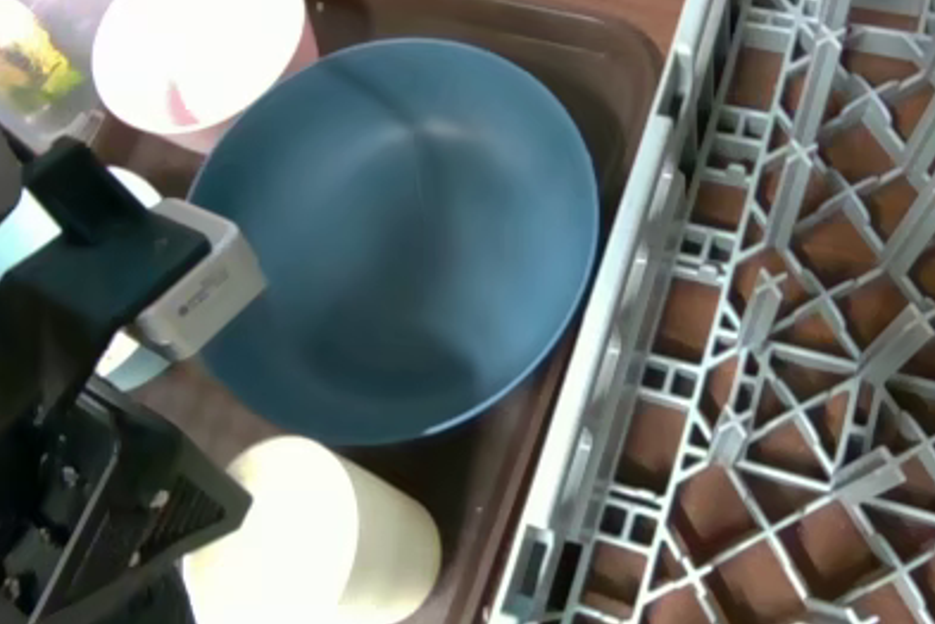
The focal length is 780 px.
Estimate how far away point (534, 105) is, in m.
0.369
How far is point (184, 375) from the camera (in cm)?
39.9
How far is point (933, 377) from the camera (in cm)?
33.9
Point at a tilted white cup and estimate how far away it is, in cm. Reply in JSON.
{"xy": [317, 551], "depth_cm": 26.7}
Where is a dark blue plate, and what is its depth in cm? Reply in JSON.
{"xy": [400, 229], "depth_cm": 40.5}
